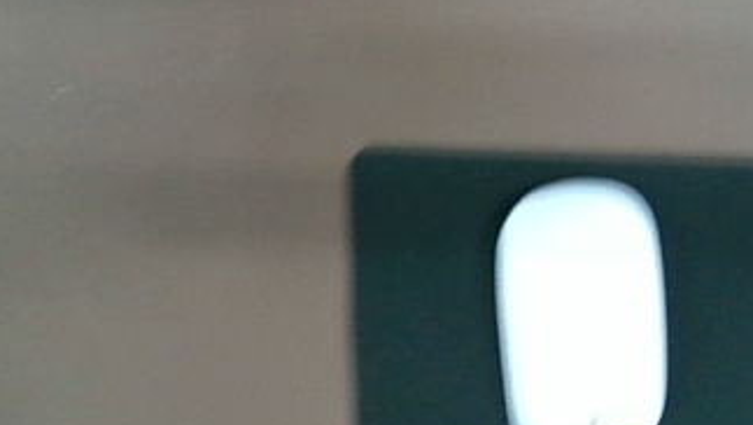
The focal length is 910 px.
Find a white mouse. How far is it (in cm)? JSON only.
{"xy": [579, 281], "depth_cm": 33.2}
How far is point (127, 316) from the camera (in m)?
0.371
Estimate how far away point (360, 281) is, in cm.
35.8
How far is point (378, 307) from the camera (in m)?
0.360
